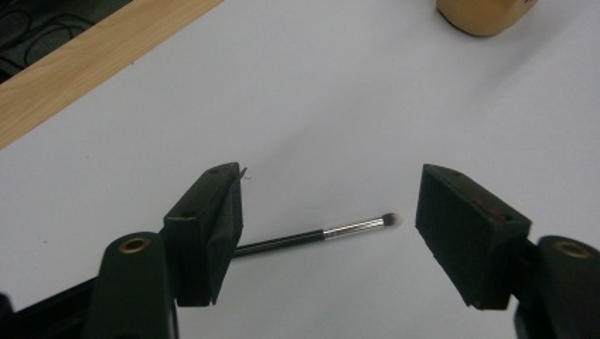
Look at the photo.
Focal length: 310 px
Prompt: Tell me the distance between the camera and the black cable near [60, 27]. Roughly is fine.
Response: About 132 centimetres

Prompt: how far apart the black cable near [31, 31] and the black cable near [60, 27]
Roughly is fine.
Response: About 12 centimetres

